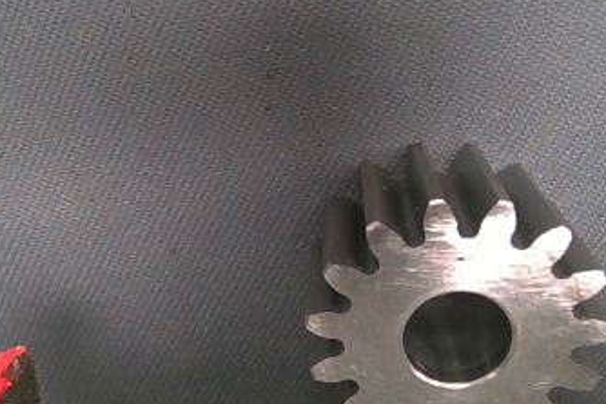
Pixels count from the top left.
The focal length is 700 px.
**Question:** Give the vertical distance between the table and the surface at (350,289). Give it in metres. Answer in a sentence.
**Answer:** Its height is 0.026 metres.

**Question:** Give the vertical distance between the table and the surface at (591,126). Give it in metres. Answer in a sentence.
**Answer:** It's 0.000 metres up.

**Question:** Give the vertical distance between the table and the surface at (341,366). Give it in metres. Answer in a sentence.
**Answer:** It's 0.026 metres up.

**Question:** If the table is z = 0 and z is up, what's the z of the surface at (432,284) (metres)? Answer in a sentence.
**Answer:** Its height is 0.027 metres.

